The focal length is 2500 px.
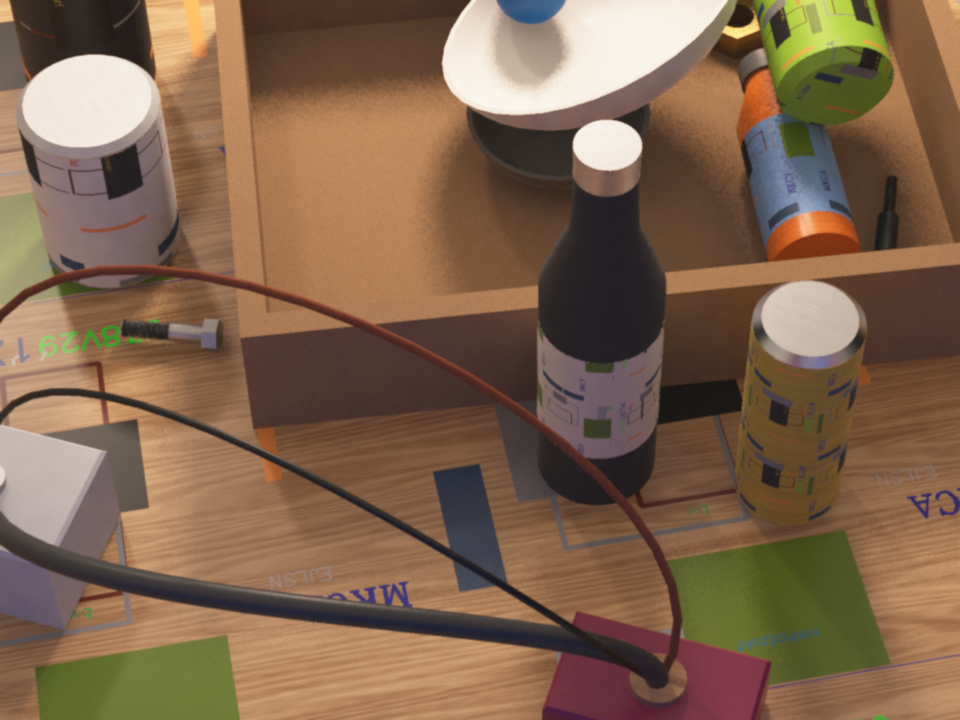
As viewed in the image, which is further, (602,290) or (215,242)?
(215,242)

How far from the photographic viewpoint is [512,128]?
1407 mm

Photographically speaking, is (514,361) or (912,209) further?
(912,209)

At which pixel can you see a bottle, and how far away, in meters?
(601, 326), 1.146 meters

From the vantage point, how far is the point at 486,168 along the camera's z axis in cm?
139.6

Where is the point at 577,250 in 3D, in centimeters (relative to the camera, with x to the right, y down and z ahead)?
(4.4, -5.0, 113.1)

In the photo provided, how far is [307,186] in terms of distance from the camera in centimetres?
138.9

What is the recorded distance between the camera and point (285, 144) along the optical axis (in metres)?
1.41

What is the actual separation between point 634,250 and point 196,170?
1.177 ft

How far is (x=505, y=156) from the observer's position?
1.39 meters

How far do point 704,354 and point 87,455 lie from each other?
0.32 m

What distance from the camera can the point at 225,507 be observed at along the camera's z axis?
1258mm

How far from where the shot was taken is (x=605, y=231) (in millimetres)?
1115

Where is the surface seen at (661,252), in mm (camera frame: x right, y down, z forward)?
(98, -58, 1355)

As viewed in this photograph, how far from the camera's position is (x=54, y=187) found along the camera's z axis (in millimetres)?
1287

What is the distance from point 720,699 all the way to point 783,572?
0.11 m

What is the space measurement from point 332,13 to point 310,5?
1.5 centimetres

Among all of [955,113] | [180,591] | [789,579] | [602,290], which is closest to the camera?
[180,591]
